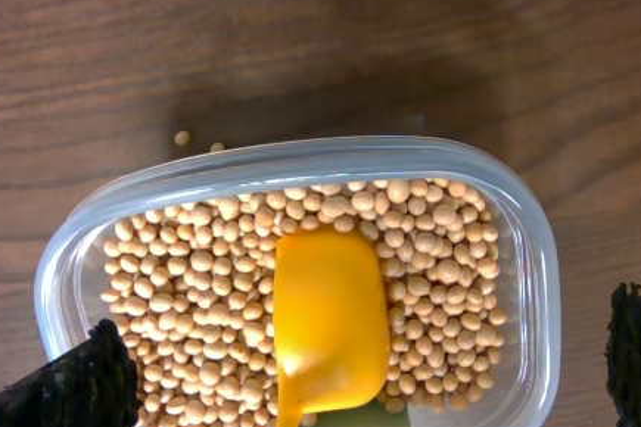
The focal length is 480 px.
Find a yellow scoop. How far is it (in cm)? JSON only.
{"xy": [332, 329], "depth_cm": 15.5}
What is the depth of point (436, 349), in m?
0.174
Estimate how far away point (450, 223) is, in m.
0.158
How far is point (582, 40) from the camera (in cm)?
20.0
